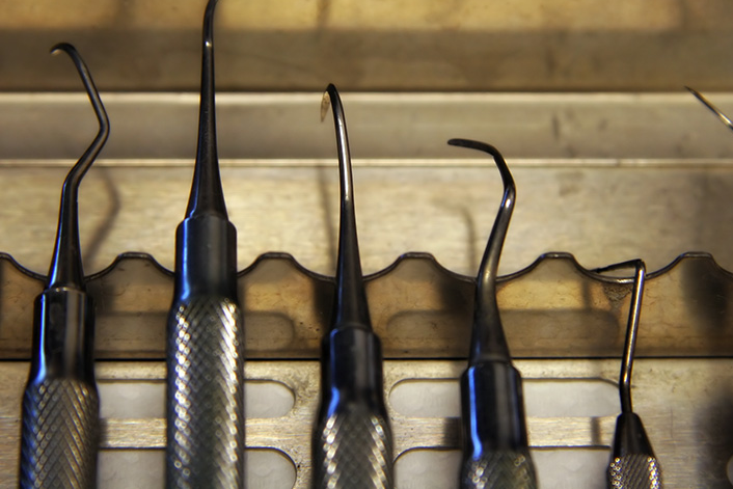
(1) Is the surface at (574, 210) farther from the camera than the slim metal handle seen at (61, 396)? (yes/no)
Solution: Yes.
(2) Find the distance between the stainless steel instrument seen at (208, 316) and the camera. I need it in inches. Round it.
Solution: About 6 inches.
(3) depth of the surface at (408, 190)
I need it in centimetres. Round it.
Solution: About 18 centimetres.
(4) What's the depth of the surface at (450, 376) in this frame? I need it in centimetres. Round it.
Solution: About 16 centimetres.
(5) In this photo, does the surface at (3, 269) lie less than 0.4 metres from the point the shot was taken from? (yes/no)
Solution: Yes.
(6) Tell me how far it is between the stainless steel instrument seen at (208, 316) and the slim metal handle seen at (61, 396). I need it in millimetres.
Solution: About 20 millimetres.
